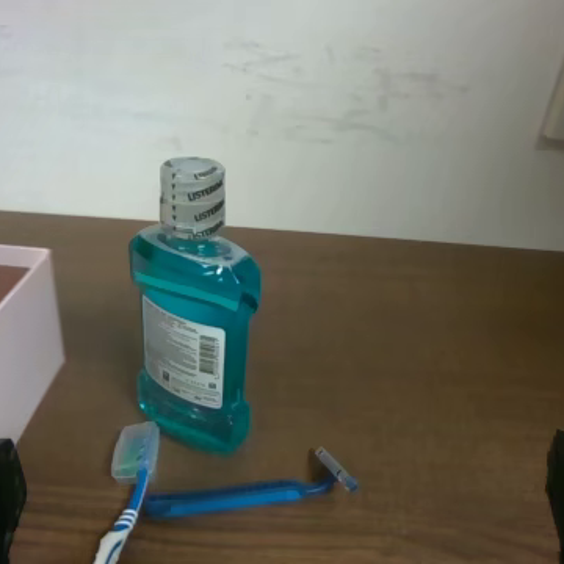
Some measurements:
Give the two-axis move, ignoring depth, that centers the gripper on the blue plastic razor.
Answer:
Left: 5.4cm / down: 14.9cm
Along the approach direction, how far is the blue plastic razor past the fingertips?
Answer:
12.2cm
Is the robot's tool lined up with the bottle at (196,274), allowing 2cm of error?
Answer:
No
Question for the scene: gripper goes 30cm ahead in its facing direction — is the bottle at (196,274) still beyond it?
Answer:
No
